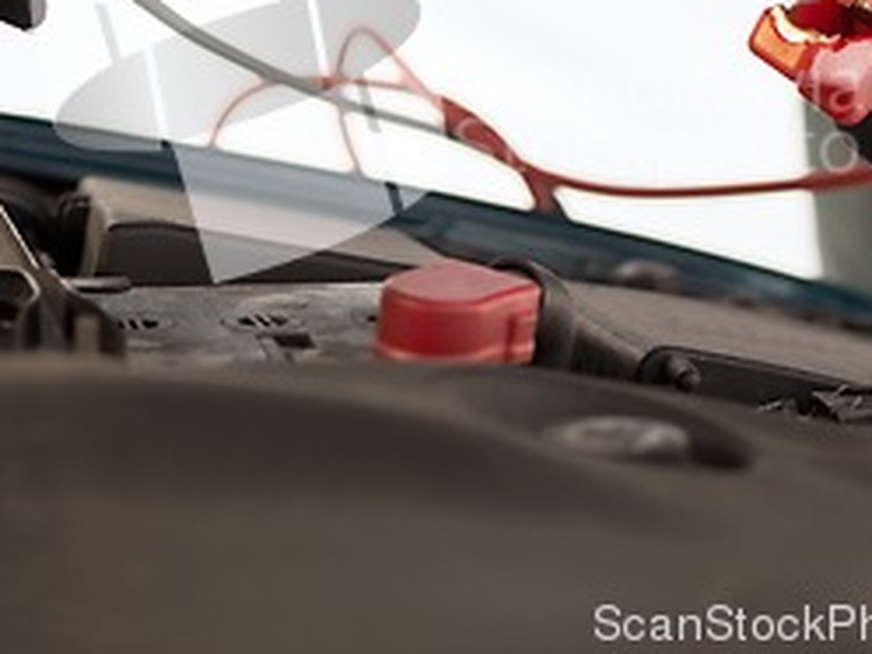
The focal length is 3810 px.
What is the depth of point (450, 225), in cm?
155.9
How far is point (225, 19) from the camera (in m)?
1.529
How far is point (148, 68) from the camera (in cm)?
155.2
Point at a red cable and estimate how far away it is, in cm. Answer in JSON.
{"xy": [814, 183], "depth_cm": 165.4}
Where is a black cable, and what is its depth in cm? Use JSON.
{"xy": [211, 40], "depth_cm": 153.0}
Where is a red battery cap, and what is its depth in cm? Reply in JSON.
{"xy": [457, 316], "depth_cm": 122.1}
